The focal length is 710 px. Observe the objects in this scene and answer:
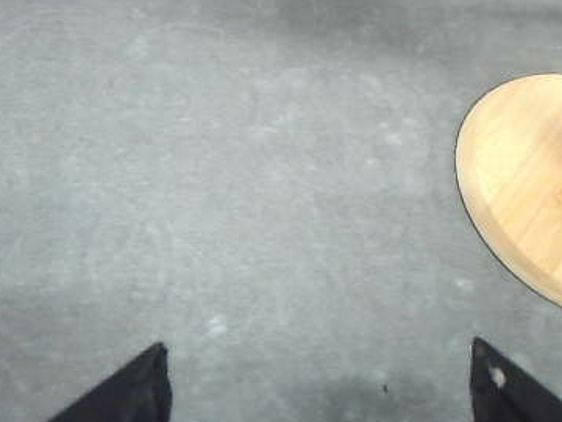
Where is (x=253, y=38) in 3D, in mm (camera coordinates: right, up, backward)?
(-15, 97, -399)

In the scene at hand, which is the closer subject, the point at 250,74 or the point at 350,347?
the point at 350,347

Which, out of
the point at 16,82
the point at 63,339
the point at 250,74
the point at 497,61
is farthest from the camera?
the point at 497,61

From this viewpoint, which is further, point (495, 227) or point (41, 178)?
point (495, 227)

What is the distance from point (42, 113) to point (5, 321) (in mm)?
104

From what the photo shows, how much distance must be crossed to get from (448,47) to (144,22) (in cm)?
18.1

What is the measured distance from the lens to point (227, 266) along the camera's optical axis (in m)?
0.33

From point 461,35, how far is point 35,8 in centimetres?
24.7

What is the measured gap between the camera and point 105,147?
34.8 cm

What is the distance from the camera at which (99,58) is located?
1.220 ft

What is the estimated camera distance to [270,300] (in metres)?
0.33

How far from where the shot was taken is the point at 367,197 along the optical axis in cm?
36.5

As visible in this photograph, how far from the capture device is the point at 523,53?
0.44 m

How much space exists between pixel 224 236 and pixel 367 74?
136mm

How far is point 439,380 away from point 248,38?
0.21 metres

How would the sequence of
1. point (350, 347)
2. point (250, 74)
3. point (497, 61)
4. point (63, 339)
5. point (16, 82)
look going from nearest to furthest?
point (63, 339)
point (350, 347)
point (16, 82)
point (250, 74)
point (497, 61)

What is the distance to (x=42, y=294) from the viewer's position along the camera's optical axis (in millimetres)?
309

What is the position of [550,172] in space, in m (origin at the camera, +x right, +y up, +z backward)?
(0.147, 0.021, -0.380)

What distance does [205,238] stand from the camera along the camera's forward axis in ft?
1.10

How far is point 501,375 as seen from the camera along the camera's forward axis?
0.371 ft

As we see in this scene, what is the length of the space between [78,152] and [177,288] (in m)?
0.08

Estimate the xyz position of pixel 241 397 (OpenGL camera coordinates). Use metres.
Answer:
(-0.017, -0.079, -0.305)

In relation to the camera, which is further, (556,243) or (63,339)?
(556,243)
